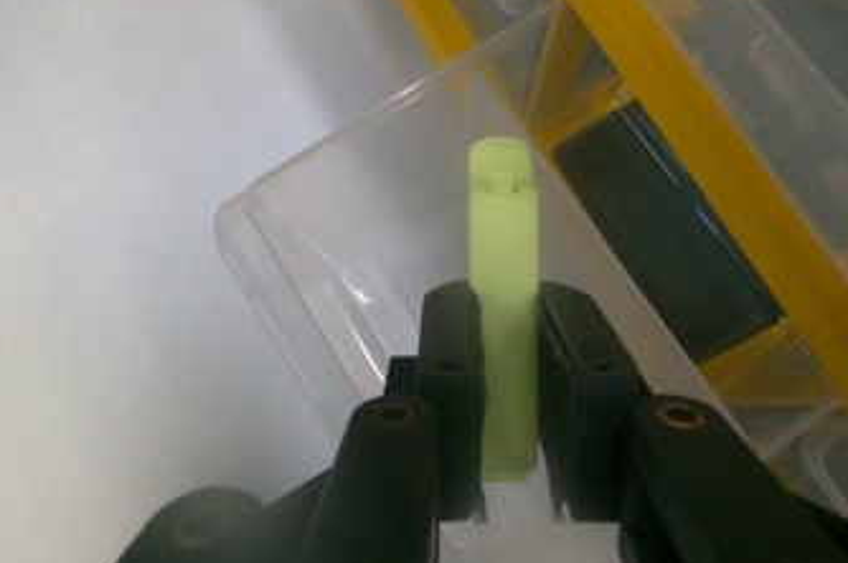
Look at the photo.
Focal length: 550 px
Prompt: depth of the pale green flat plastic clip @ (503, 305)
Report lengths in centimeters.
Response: 8.8 cm

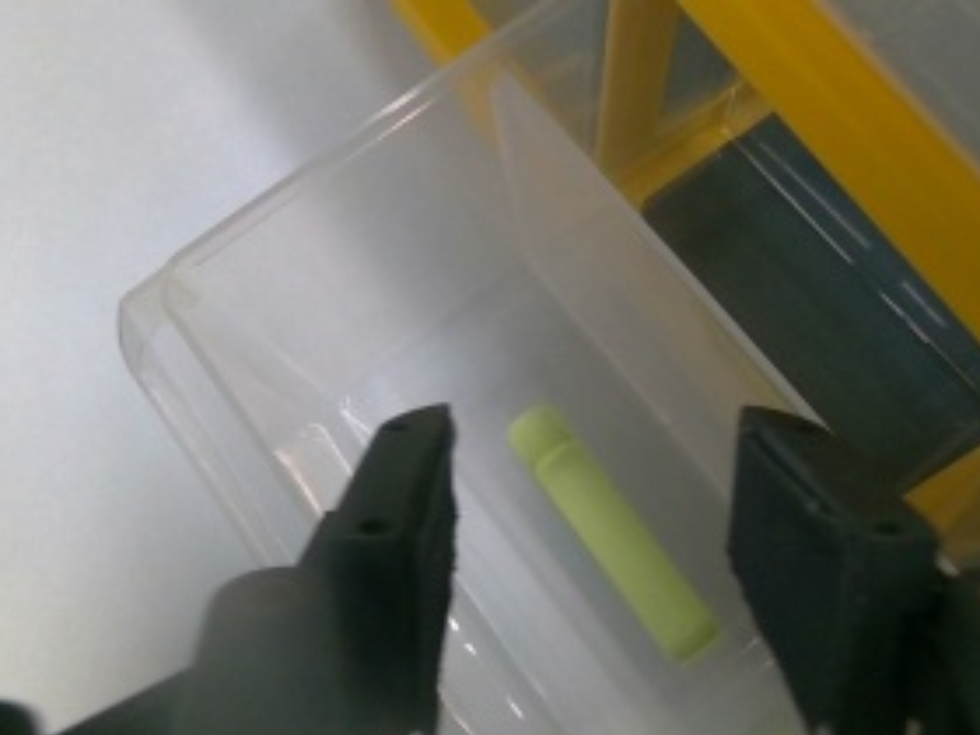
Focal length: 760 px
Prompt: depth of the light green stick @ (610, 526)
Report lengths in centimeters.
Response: 17.3 cm

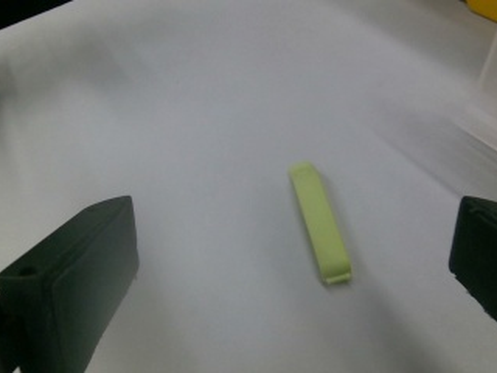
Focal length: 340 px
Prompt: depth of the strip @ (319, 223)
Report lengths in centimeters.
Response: 15.6 cm

